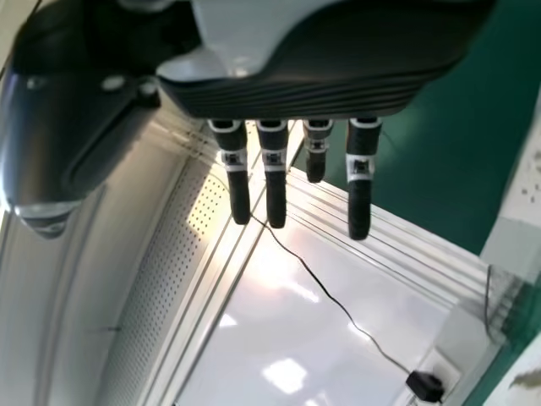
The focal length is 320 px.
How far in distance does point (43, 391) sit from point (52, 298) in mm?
373

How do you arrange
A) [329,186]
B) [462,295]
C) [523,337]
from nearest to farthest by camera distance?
[523,337] → [462,295] → [329,186]

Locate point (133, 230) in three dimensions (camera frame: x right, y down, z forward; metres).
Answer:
(-0.434, 0.076, 0.834)

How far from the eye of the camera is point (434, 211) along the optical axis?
1.903ft

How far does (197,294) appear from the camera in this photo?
30.73 inches

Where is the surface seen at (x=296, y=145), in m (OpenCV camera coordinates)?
(0.018, -0.137, 0.736)

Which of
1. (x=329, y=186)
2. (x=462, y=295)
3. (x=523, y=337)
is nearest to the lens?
(x=523, y=337)

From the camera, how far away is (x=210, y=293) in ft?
2.511

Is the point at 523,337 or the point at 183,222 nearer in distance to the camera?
the point at 523,337

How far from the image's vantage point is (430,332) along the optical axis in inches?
20.88

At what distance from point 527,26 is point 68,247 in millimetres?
1190

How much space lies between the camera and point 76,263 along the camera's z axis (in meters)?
0.711

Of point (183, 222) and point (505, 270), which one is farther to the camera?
point (183, 222)

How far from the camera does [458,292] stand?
52.6 cm

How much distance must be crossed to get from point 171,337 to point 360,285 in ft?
1.750

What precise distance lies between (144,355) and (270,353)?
431mm

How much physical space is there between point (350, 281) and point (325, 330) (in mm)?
116

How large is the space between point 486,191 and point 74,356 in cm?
116.4

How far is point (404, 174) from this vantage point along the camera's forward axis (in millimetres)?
620

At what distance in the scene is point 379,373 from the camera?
55.0 centimetres

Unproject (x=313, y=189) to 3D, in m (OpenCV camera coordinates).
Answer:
(0.057, -0.031, 0.726)

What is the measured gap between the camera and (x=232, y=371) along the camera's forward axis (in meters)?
0.707
